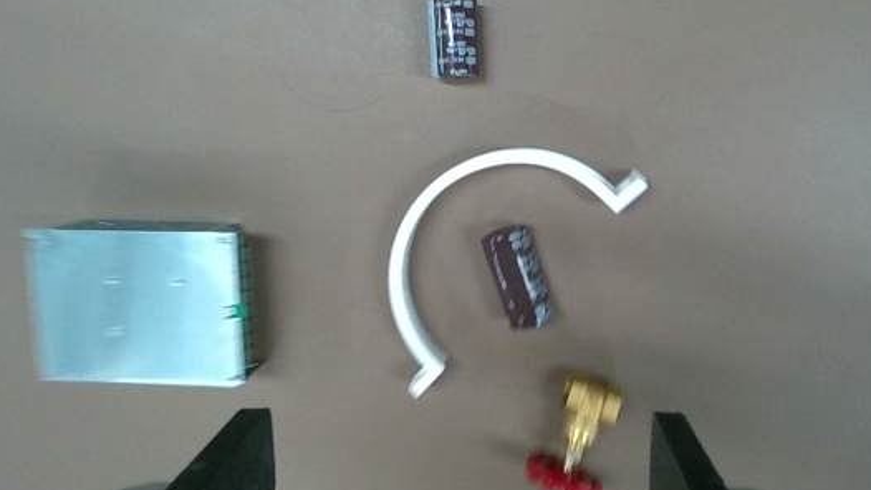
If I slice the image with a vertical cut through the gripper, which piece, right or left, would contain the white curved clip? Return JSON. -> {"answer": "right"}
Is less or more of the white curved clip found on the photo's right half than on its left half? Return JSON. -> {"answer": "more"}
